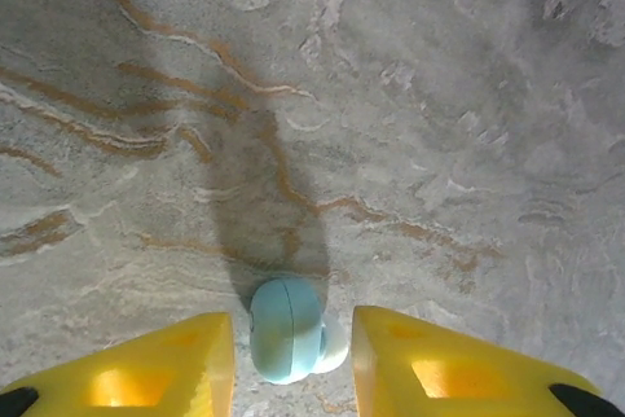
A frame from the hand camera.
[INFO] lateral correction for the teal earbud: Left: 0.1 centimeters
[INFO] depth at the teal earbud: 9.6 centimeters
